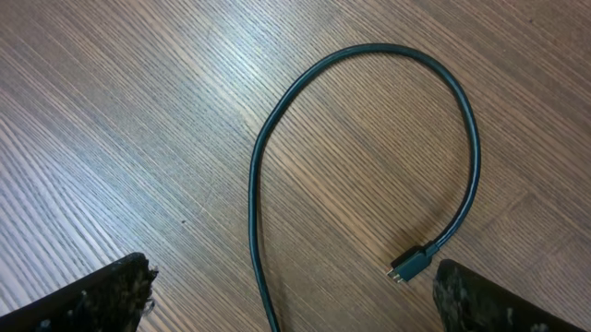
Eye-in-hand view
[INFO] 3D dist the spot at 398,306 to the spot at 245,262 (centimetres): 10.4
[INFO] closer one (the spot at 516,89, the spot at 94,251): spot at 516,89
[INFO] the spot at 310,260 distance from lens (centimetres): 19.7
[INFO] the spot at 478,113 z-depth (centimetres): 18.7
